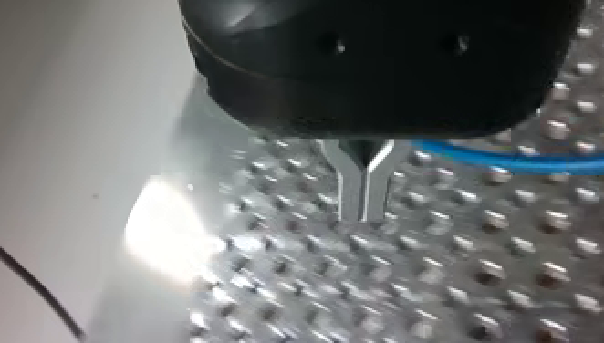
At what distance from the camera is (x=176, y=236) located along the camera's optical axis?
10.33 inches

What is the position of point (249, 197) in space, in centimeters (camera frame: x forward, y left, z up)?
(25.7, 2.4, -1.2)

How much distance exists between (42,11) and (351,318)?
2300 millimetres

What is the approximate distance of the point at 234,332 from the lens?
0.22 metres

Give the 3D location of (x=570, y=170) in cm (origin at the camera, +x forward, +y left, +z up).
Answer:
(19.9, -9.7, 0.0)

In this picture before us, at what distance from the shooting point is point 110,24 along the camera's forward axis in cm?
189.2

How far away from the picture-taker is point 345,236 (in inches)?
8.83

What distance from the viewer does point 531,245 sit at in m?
0.19

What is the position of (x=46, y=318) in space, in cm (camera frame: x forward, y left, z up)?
(113.8, 51.4, -29.6)

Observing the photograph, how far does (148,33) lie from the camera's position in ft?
5.77

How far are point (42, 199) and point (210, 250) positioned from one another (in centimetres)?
142.6

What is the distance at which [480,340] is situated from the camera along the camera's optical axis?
7.13 inches

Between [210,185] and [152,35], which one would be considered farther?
[152,35]

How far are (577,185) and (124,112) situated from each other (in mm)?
1522

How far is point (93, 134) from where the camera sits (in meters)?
1.59

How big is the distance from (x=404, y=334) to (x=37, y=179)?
1.58 metres

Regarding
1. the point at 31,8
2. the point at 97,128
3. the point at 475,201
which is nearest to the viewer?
the point at 475,201

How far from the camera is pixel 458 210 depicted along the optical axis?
20.9cm

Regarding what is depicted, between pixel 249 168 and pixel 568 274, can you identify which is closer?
pixel 568 274

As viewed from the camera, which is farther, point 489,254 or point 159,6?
point 159,6

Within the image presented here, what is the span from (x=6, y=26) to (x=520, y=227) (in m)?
2.45

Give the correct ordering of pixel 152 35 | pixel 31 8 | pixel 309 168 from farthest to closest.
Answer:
1. pixel 31 8
2. pixel 152 35
3. pixel 309 168

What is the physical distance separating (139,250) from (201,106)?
0.09 metres
